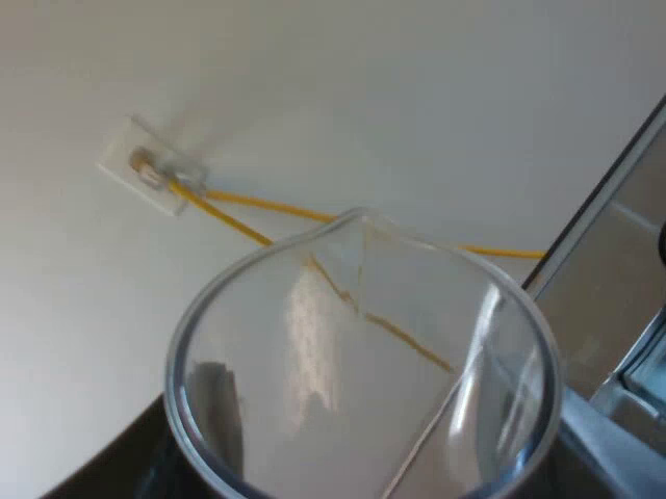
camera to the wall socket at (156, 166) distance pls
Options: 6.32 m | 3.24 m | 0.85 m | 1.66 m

0.85 m

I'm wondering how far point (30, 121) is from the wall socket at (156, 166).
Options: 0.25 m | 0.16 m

0.16 m

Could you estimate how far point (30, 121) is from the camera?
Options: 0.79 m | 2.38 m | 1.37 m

0.79 m

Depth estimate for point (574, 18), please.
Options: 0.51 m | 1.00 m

1.00 m

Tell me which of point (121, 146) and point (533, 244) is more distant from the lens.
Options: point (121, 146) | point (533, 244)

point (533, 244)

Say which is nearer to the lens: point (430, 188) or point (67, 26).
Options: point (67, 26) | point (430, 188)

point (67, 26)

